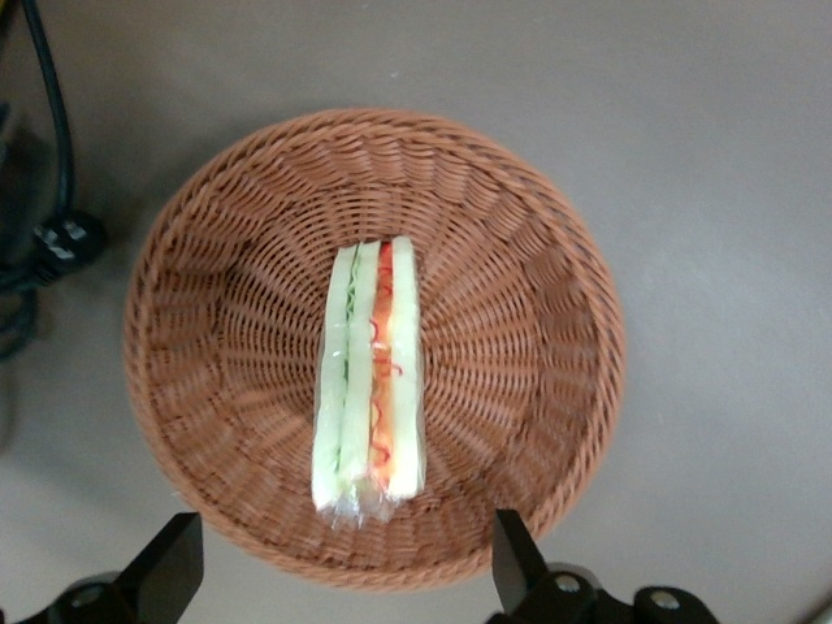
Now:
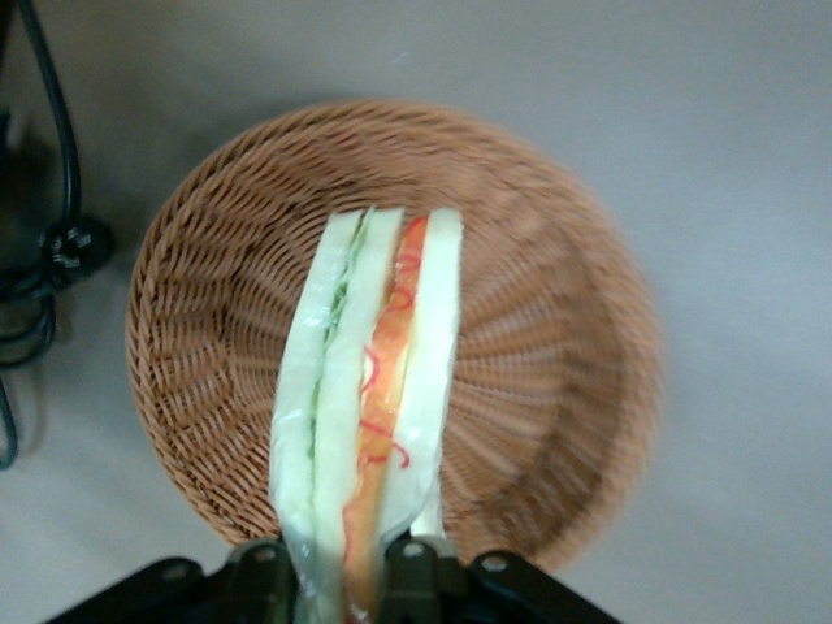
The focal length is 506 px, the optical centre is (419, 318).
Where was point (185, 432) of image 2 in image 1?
[177, 421]
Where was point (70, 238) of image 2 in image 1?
[67, 229]
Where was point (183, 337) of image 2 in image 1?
[179, 328]
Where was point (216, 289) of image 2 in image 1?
[212, 282]
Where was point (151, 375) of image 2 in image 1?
[147, 363]
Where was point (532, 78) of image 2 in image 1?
[510, 98]
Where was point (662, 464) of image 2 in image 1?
[623, 444]
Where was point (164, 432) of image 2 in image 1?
[156, 421]
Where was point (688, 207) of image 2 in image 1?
[642, 214]
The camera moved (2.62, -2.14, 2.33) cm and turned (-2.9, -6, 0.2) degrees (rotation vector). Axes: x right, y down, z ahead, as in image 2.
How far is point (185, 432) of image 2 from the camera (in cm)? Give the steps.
Match in image 1: (177, 421)
Lens distortion: small
Corrected for the turn = (177, 421) rotated by (2.9, 6, -0.2) degrees = (241, 391)
Parallax in x = 241 − 185 = 56 px
Pixels from centre = 241 − 419 = -178 px
Depth = (focal length × move right − pixels from centre × move ahead) / parallax = (506 × 2.62 − (-178) × 2.33) / 56 = (1325.72 − (-414.74)) / 56 = 1740.46 / 56 = 31.1 cm
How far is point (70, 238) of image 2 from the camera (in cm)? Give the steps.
Match in image 1: (67, 229)
Lens distortion: small
Corrected for the turn = (67, 229) rotated by (2.9, 6, -0.2) degrees = (137, 210)
Parallax in x = 137 − 70 = 67 px
Pixels from centre = 137 − 419 = -282 px
Depth = (focal length × move right − pixels from centre × move ahead) / parallax = (506 × 2.62 − (-282) × 2.33) / 67 = (1325.72 − (-657.06)) / 67 = 1982.78 / 67 = 29.6 cm
